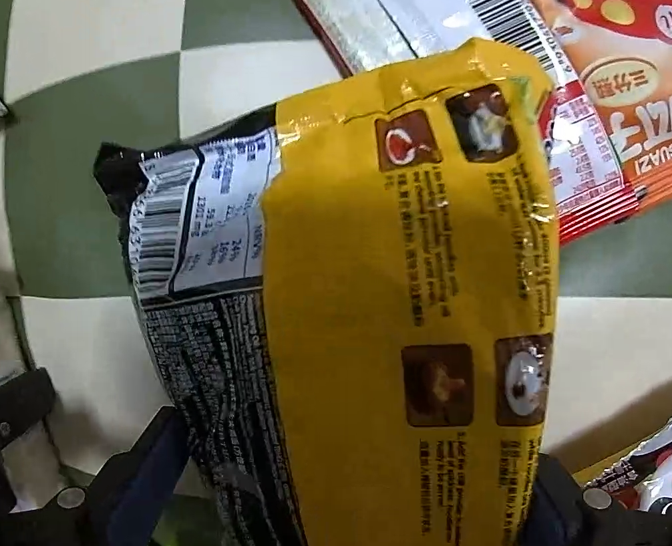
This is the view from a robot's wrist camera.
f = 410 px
(1) which one closer to camera, the point at column 131, row 530 or the point at column 647, row 315?
Solution: the point at column 131, row 530
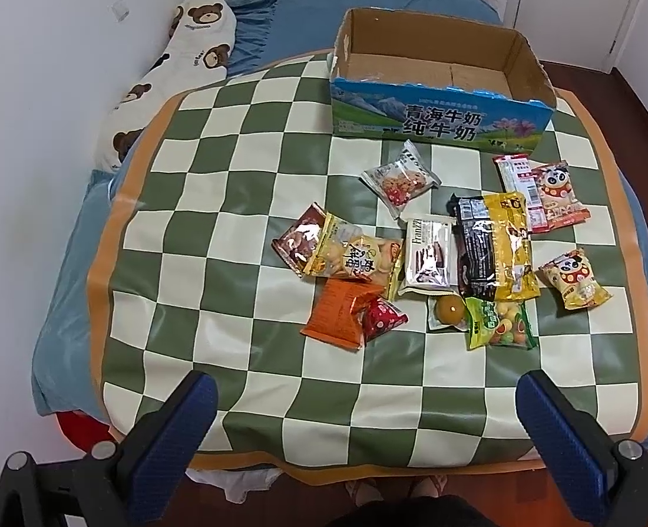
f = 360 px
(2) which one closer to camera, the point at column 244, row 419 or the point at column 486, row 482?
Solution: the point at column 244, row 419
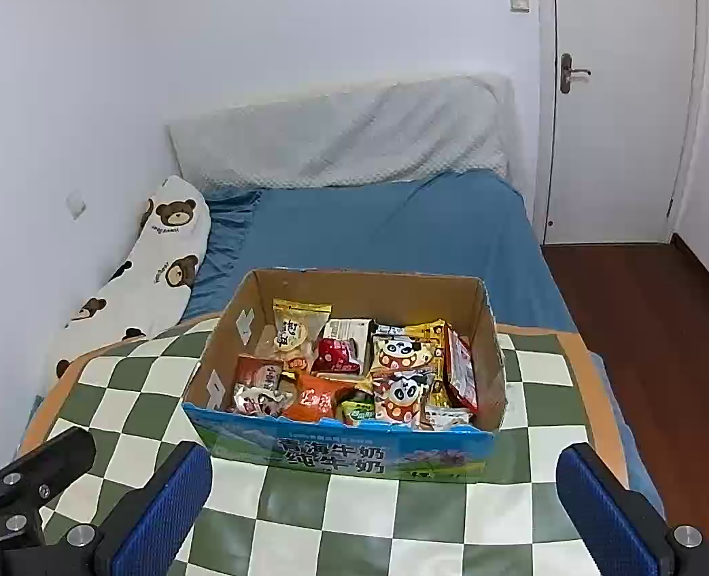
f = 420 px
(3) which one closer to camera, the point at column 164, row 109 or the point at column 471, row 278?
Solution: the point at column 471, row 278
